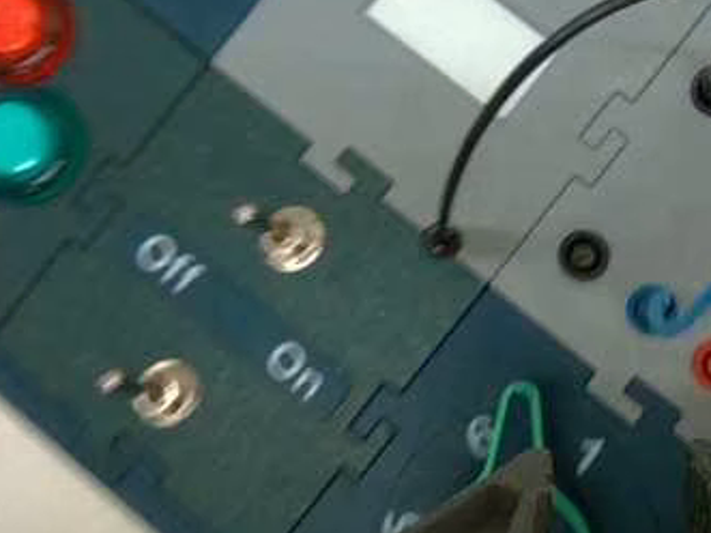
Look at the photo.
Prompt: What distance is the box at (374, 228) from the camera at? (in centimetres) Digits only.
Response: 25.3

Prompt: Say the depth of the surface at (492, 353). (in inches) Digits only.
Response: 9.5

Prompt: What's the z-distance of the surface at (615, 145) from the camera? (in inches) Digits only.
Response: 9.3

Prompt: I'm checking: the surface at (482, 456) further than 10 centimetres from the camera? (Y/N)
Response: Y

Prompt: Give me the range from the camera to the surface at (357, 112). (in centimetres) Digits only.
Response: 25.8

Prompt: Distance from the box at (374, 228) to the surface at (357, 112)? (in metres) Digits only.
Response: 0.032

